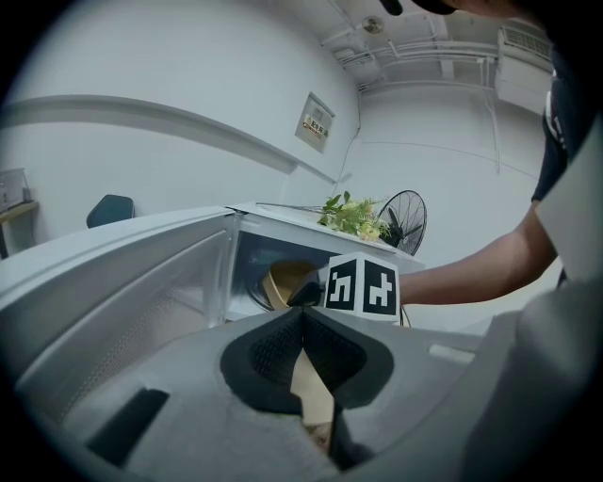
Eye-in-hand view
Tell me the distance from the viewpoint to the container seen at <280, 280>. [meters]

0.376 meters

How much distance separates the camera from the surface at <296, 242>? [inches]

9.5 inches

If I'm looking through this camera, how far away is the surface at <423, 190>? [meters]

1.194 meters

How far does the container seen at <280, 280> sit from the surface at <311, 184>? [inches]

60.5 inches

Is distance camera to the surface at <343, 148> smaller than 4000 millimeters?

yes

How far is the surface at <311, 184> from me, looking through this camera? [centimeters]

168.3 centimeters

